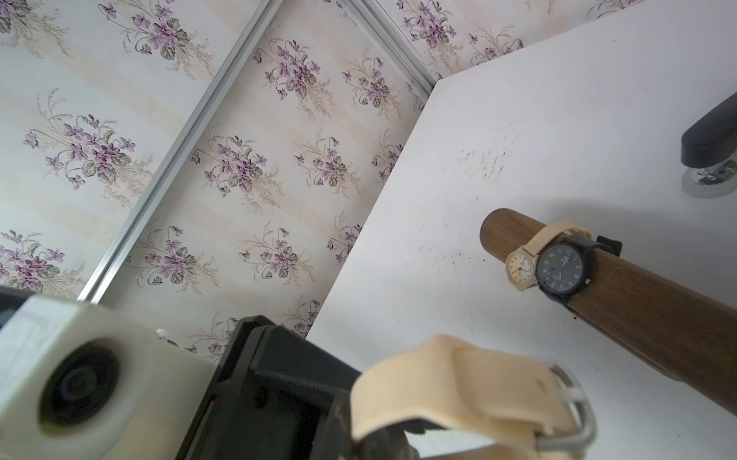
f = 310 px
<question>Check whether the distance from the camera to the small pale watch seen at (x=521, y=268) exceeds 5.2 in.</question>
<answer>yep</answer>
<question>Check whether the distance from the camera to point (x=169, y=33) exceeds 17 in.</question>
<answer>yep</answer>
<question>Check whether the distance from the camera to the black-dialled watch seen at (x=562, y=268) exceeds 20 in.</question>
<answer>nope</answer>
